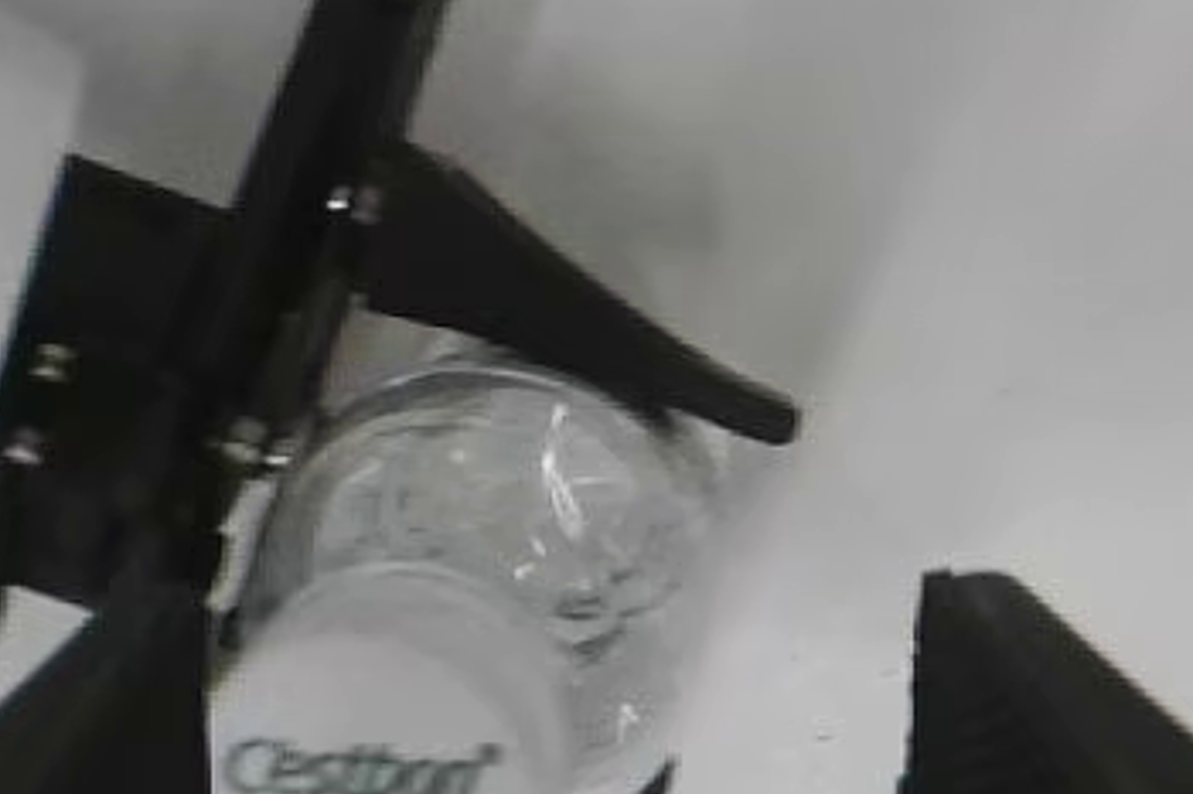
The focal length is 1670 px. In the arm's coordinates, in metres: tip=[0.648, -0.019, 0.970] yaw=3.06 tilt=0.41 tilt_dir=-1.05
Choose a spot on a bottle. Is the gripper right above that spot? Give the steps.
Bottle: at (448, 673)
Going straight down, the gripper lands at: (565, 704)
Offset right in the image ≈ -0.003 m
Offset up in the image ≈ 0.008 m
Image right, in the arm's axes = (cos(yaw), sin(yaw)) = (cos(3.06), sin(3.06)) = (-0.997, 0.082)
Image up, in the arm's axes = (-sin(yaw), cos(yaw)) = (-0.082, -0.997)
Move = offset right · image right + offset up · image up = -0.003 · (-0.997, 0.082) + 0.008 · (-0.082, -0.997) = (0.002, -0.008) m
Goal = tip + move = (0.648, -0.019) + (0.002, -0.008) = (0.650, -0.027) m
Length of the move = √(0.002² + (-0.008)²) = 0.008 m
Lined up (within 0.02 m)? 0.008 < 0.02, so yes
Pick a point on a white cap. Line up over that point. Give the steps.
White cap: at (386, 730)
Going straight down, the gripper lands at: (565, 704)
Offset right in the image ≈ -0.005 m
Offset up in the image ≈ 0.005 m
Image right, in the arm's axes = (cos(yaw), sin(yaw)) = (cos(3.06), sin(3.06)) = (-0.997, 0.082)
Image up, in the arm's axes = (-sin(yaw), cos(yaw)) = (-0.082, -0.997)
Move = offset right · image right + offset up · image up = -0.005 · (-0.997, 0.082) + 0.005 · (-0.082, -0.997) = (0.005, -0.005) m
Goal = tip + move = (0.648, -0.019) + (0.005, -0.005) = (0.653, -0.024) m
Length of the move = √(0.005² + (-0.005)²) = 0.007 m
Lined up to begin with (within 0.02 m)? 0.007 < 0.02, so yes
